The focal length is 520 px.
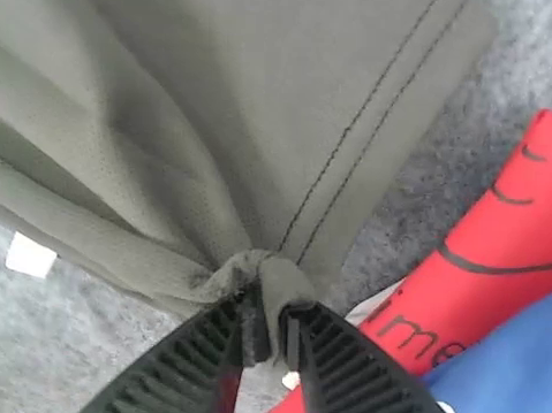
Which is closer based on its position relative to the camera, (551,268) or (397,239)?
(551,268)

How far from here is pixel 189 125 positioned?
168 mm

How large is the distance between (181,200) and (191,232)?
11mm

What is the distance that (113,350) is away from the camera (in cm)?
22.7

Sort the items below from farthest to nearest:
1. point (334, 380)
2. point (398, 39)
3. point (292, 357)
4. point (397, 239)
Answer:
point (397, 239) → point (398, 39) → point (292, 357) → point (334, 380)

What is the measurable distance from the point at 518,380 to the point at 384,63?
4.12 inches

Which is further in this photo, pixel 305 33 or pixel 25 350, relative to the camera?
pixel 25 350

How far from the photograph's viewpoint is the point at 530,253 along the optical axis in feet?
0.512

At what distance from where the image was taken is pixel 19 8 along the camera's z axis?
0.156 metres

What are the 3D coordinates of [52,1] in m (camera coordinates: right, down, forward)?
(-0.063, -0.058, 0.155)

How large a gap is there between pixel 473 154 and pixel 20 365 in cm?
20.9

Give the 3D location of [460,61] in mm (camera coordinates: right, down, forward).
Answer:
(55, -43, 152)

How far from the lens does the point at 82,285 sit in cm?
21.4

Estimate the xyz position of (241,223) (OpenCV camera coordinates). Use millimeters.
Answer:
(-12, 6, 174)

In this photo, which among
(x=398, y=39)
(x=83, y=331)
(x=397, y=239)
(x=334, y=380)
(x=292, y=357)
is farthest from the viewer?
(x=83, y=331)

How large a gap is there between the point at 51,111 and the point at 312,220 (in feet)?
0.285

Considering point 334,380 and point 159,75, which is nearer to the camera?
point 334,380

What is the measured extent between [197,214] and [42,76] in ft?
0.203

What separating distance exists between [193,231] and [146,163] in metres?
0.026

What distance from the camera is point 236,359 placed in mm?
115

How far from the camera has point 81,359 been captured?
231 mm

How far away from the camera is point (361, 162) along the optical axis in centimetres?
16.4

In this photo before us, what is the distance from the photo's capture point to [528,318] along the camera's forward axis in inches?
6.02
